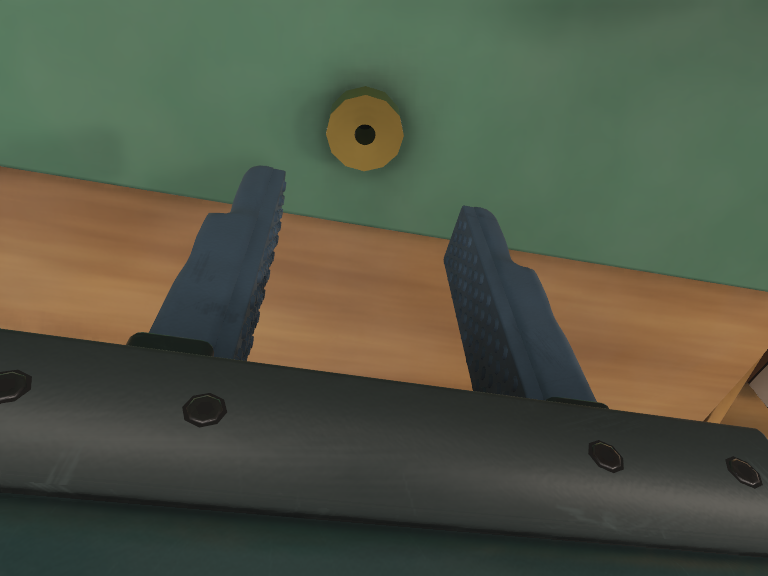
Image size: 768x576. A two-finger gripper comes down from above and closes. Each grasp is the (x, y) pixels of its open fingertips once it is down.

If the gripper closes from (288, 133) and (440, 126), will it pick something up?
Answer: Yes

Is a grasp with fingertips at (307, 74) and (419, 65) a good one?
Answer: No

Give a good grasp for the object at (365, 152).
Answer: [[302, 122], [425, 122]]

